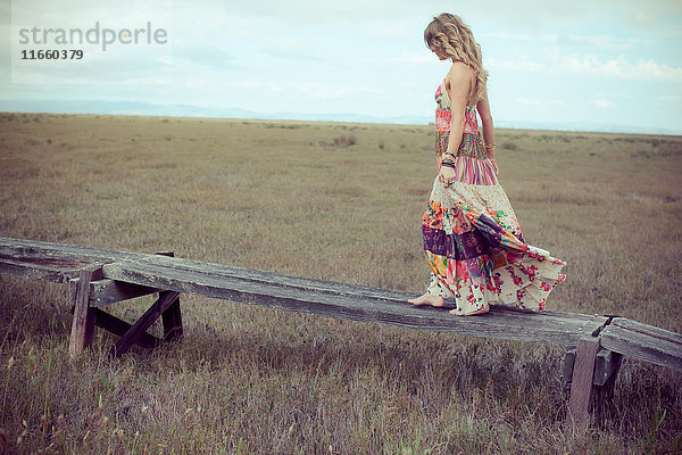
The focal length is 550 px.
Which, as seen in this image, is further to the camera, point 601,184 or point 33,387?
point 601,184

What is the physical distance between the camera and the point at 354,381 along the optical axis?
3820 millimetres

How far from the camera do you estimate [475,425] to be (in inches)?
126

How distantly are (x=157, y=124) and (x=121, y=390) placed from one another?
74515 millimetres

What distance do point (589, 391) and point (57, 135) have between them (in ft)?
118

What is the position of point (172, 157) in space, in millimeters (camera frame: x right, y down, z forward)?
(-6923, -2867, 22688)

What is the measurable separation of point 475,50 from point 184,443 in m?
2.88

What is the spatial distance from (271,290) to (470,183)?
1528 mm

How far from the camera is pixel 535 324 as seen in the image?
11.0ft

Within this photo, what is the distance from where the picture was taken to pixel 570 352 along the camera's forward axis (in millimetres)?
3223

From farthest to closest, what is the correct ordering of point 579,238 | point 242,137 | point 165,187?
point 242,137 > point 165,187 > point 579,238

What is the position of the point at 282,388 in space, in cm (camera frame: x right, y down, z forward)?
(-39, 106, 364)

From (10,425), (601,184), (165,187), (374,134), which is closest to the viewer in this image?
(10,425)

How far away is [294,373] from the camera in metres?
3.86

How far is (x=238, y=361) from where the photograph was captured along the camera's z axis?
4082 millimetres

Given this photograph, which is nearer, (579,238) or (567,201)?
(579,238)

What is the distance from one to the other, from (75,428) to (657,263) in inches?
311

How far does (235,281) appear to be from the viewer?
4.09 metres

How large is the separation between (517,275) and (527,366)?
108 cm

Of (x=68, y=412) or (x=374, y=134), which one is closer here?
(x=68, y=412)

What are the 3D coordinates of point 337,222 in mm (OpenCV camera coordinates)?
(-76, -98, 10586)

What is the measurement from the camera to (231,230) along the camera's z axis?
9516mm

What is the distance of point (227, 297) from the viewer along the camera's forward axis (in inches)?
151
